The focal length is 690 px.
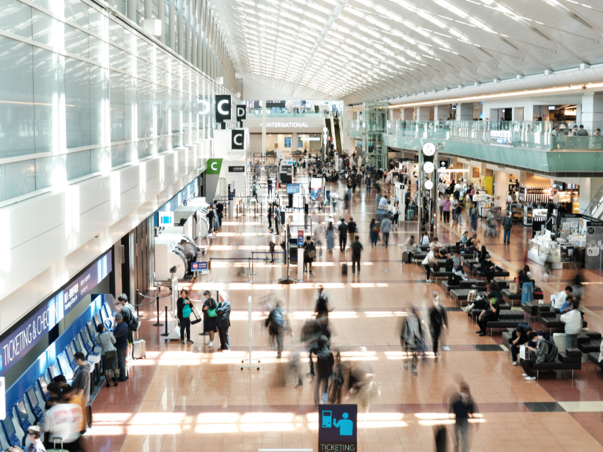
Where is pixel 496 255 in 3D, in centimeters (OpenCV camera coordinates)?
(691, 105, 2422)

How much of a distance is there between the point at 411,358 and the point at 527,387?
7.06 ft

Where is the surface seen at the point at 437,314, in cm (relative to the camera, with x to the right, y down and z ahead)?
(260, 169, 1309)

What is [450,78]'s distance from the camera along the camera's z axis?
38.1 metres

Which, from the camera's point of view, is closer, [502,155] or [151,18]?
[151,18]

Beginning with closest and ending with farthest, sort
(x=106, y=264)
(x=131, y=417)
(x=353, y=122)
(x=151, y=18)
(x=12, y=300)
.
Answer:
(x=12, y=300), (x=131, y=417), (x=106, y=264), (x=151, y=18), (x=353, y=122)

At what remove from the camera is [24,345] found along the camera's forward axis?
8739 mm

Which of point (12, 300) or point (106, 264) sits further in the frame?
point (106, 264)

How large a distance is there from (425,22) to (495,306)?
14.7m

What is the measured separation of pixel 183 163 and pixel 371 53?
20.0 metres

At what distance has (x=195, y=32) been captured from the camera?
34606 millimetres

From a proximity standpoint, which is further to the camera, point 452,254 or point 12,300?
point 452,254

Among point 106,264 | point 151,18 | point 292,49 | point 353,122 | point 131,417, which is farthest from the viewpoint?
point 353,122

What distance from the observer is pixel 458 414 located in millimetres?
8761

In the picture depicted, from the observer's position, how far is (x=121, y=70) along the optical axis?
13420 mm

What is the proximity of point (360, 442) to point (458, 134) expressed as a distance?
96.1 feet

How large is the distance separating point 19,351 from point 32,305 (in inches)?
37.6

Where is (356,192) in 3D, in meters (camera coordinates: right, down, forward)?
(3.98, -2.42, 49.37)

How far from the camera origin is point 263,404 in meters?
10.9

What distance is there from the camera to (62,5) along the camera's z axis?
29.5ft

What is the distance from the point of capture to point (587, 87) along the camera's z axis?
26.0 m

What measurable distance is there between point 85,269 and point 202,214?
15.9 metres

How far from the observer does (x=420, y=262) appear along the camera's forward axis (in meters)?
23.1
